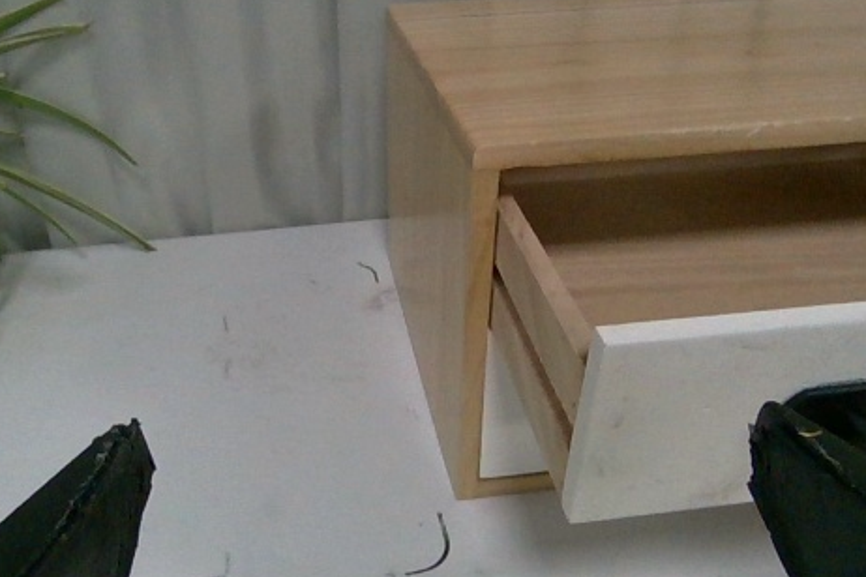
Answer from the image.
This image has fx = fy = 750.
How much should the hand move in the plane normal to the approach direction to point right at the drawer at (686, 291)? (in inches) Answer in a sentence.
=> Shift 5.7 inches to the right and 4.7 inches down.
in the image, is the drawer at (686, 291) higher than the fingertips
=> Yes.
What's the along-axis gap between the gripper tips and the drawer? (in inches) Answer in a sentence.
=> It's 8.5 inches.
